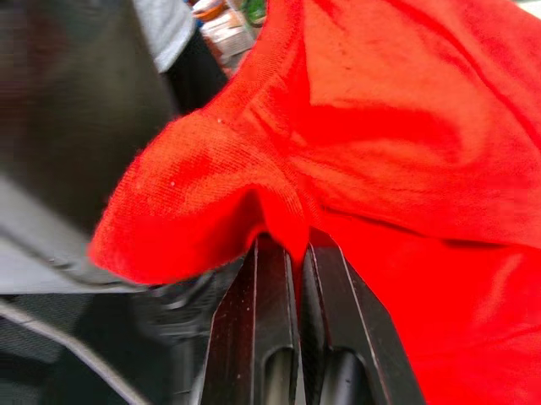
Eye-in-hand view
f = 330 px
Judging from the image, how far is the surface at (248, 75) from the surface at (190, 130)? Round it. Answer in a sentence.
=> I'd say 3 centimetres.
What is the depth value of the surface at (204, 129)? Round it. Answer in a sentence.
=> The depth is 8 centimetres.
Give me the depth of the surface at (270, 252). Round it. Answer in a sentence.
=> I'd estimate 7 centimetres.
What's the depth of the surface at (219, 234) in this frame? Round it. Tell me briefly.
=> 8 centimetres from the camera.
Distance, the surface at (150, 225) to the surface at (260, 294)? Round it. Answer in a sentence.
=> I get 3 centimetres.
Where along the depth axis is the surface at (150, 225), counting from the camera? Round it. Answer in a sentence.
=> The depth is 7 centimetres.
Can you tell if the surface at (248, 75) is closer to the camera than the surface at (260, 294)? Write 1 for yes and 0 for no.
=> 0
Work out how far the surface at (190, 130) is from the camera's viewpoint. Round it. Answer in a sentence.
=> It's roughly 7 centimetres from the lens.
